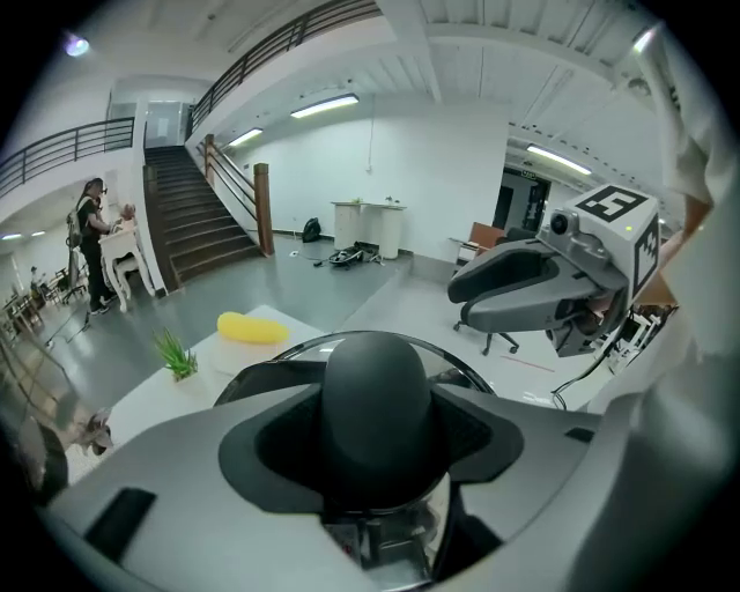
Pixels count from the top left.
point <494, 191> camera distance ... 1.9 meters.
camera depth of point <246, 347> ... 0.3 meters.
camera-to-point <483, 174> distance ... 1.8 meters.
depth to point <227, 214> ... 2.2 meters.
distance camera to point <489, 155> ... 1.7 meters.
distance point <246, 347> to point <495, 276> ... 0.4 meters.
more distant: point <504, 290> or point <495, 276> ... Point <495, 276>.
